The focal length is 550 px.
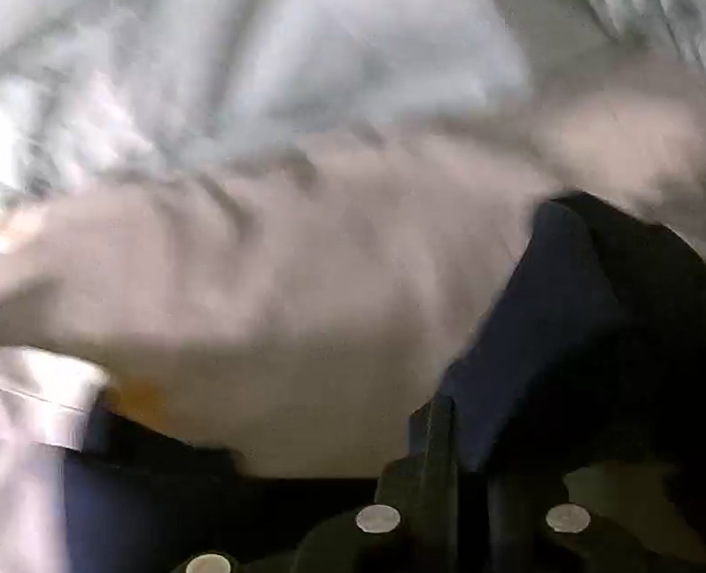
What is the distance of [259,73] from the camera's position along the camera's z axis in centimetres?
33.6

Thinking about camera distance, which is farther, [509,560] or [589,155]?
[589,155]

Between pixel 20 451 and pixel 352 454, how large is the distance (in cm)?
16.5

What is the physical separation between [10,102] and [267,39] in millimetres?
202

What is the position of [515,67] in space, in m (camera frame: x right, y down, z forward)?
(0.107, -0.150, 0.338)

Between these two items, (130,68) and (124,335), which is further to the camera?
(130,68)

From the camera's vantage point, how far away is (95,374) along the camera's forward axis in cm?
24.1

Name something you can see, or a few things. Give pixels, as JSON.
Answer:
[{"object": "bunched navy sleeve", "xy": [551, 319]}]

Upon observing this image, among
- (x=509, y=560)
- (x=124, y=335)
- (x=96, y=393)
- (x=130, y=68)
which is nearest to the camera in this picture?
(x=509, y=560)

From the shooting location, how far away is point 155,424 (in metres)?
0.227

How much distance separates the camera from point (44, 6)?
32.6 centimetres

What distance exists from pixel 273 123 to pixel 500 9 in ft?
0.548

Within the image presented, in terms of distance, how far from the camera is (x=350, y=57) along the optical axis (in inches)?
13.07

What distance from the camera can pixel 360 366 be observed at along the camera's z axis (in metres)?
0.222

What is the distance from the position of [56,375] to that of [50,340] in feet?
0.135

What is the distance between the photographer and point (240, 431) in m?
0.214

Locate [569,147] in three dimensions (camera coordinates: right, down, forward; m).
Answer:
(0.123, -0.081, 0.290)

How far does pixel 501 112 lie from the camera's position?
33.2cm
